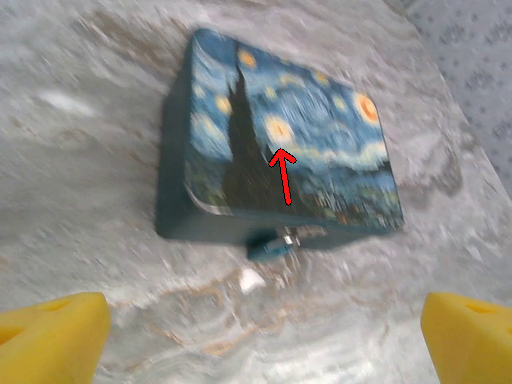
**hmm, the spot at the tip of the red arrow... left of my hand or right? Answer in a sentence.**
With the gripper as reference, the spot at the tip of the red arrow sits to the right.

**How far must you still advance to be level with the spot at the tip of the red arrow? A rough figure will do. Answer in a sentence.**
The fingertips would draw even with the spot at the tip of the red arrow after a forward move of 12cm.

